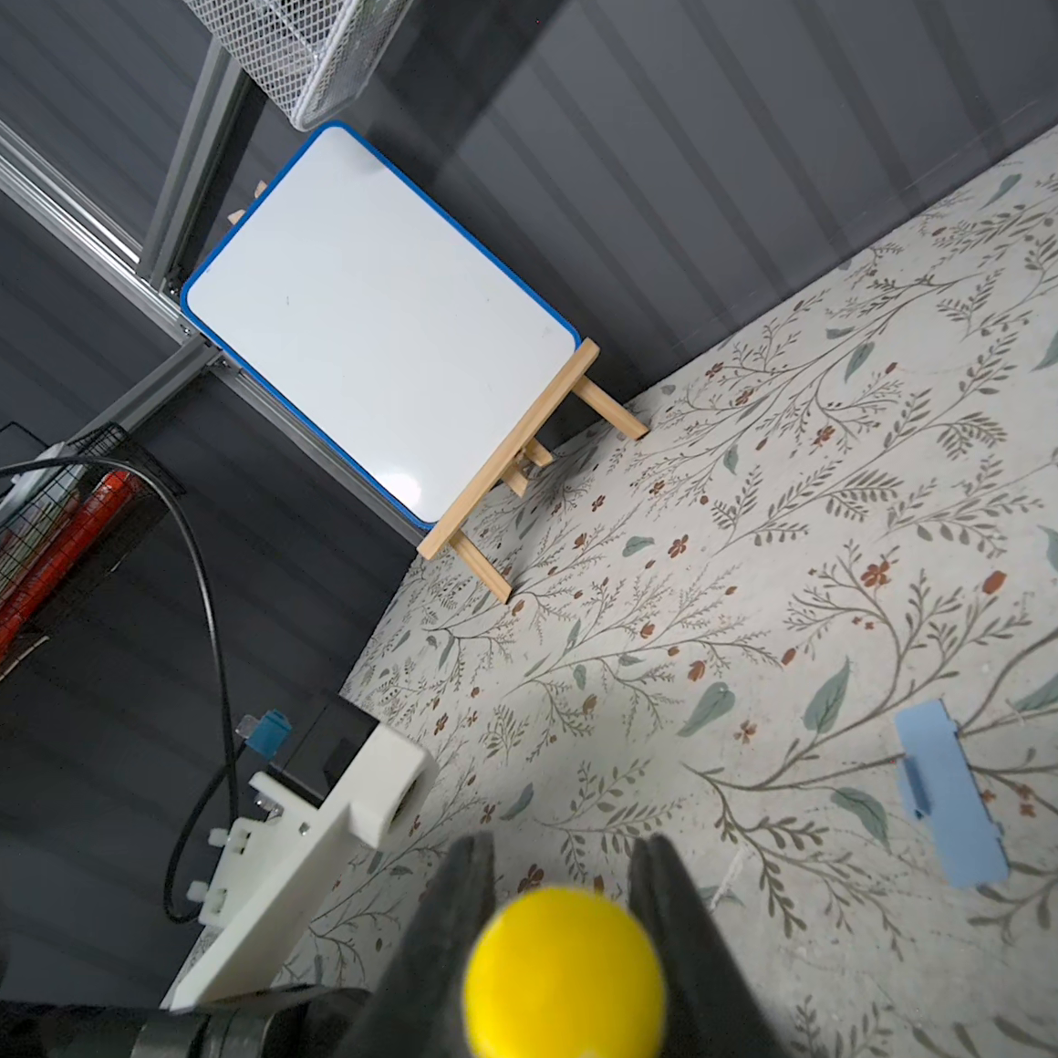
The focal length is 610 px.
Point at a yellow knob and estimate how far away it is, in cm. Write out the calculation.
Location: (562, 988)
Edges: (463, 982), (664, 982)
Span in pixels = 664 - 463 = 201 px
Real span ≈ 1.9 cm
Depth = focal length · real span / span in pixels = 610 · 1.9 / 201 = 5.8 cm
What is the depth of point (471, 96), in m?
0.535
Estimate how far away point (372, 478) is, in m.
0.538
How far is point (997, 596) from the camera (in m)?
0.239
